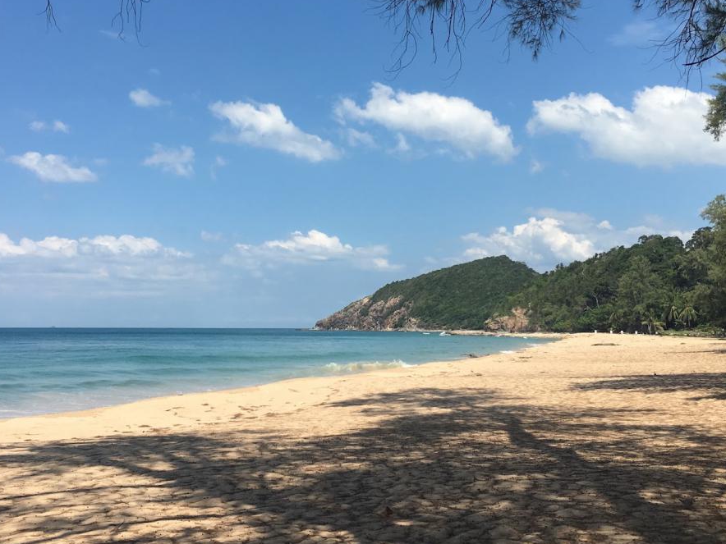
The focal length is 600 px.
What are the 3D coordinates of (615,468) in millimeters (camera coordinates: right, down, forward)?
(2307, 1810, 5545)

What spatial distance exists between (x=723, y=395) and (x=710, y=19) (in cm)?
761

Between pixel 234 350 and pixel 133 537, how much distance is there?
5215 centimetres

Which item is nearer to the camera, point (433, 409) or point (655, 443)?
point (655, 443)

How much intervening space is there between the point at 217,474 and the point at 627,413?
21.7ft

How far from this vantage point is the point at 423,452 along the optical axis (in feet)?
21.9

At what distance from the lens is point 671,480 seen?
5.05 meters

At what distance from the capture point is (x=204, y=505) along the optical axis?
466cm

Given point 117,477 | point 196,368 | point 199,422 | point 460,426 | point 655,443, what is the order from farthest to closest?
point 196,368 → point 199,422 → point 460,426 → point 655,443 → point 117,477

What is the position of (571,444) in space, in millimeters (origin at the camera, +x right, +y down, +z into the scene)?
(2353, 1961, 6855)

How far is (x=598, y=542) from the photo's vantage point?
3.59 m

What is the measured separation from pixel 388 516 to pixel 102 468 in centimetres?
343

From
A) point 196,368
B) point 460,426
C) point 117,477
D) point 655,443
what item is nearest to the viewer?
point 117,477

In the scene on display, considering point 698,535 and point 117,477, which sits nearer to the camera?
point 698,535

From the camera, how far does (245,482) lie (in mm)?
5392

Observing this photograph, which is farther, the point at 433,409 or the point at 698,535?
the point at 433,409

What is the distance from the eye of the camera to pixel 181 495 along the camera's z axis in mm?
5008

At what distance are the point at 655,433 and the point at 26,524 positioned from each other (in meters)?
6.83

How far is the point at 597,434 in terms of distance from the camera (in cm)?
749

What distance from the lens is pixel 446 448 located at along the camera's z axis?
6874 mm

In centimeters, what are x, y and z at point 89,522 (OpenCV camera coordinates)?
(-198, 181, 423)

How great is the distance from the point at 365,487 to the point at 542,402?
693cm

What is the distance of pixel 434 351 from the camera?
51.8m
